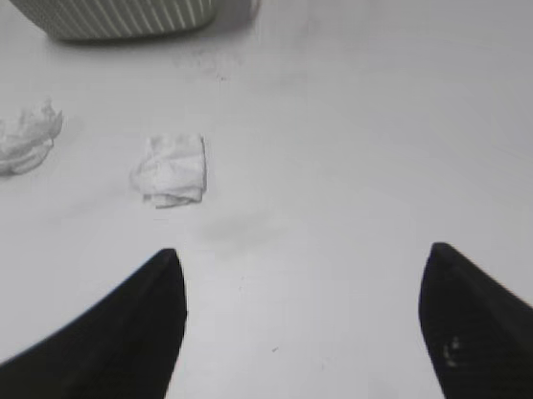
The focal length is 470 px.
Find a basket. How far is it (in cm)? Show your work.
Pixel: (73, 7)
Edges: (16, 7), (216, 7)
Size in pixels = 216 − 16 = 200 px
True size ≈ 17.5 cm
Depth = focal length × true size / size in pixels = 470 × 17.5 / 200 = 41.1 cm
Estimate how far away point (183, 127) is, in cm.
40.1
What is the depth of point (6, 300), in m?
0.327
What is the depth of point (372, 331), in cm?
30.0
